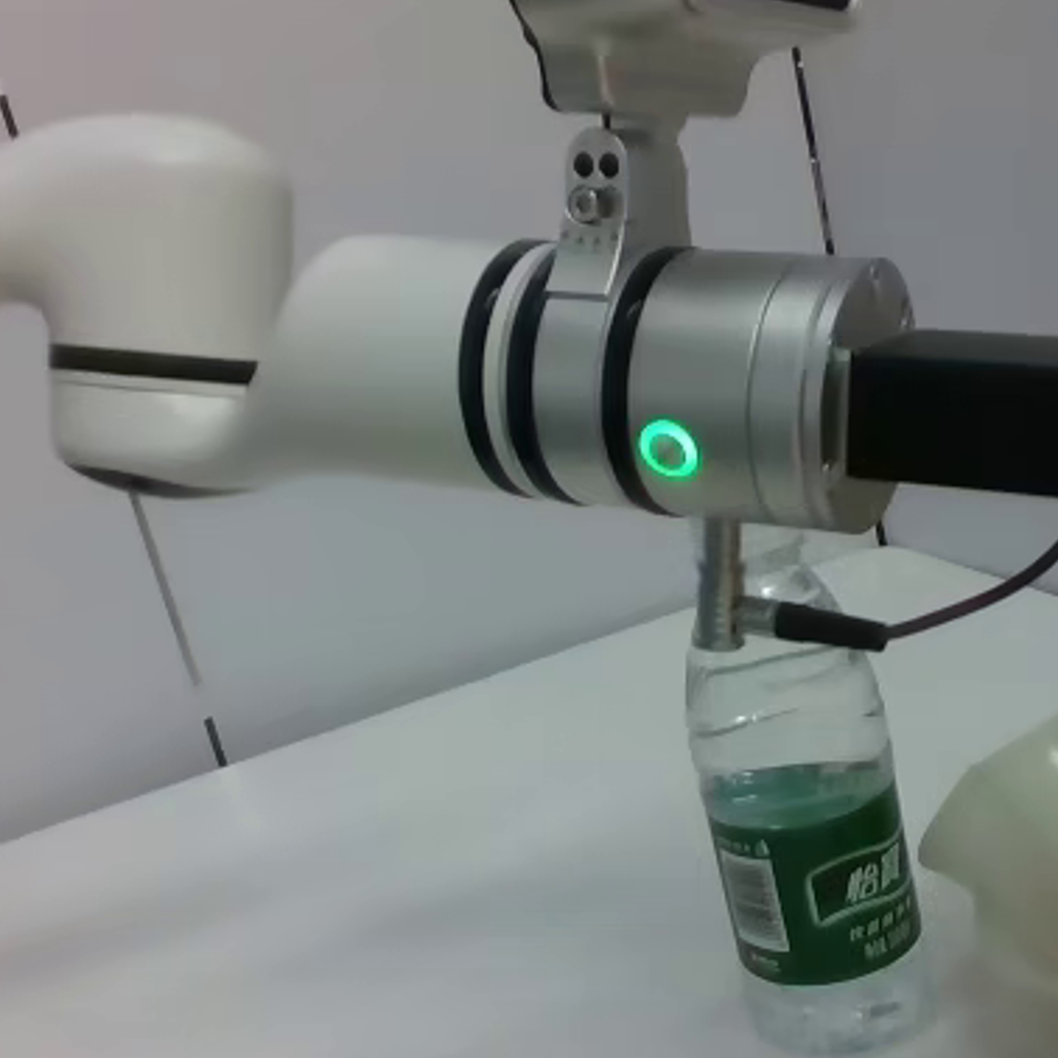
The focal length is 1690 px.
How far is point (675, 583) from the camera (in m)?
0.993
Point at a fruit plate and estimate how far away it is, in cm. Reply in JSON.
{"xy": [1056, 827], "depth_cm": 56.9}
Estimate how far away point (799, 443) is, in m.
0.378
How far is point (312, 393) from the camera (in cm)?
42.4
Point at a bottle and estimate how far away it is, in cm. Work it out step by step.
Location: (790, 743)
Opposite edges: (769, 638), (851, 1050)
Apparent span = sqrt((851 - 769)^2 + (1050 - 638)^2) = 420 px
Physical span: about 13.1 cm
Distance = focal length * physical span / apparent span = 1690 * 13.1 / 420 = 52.7 cm
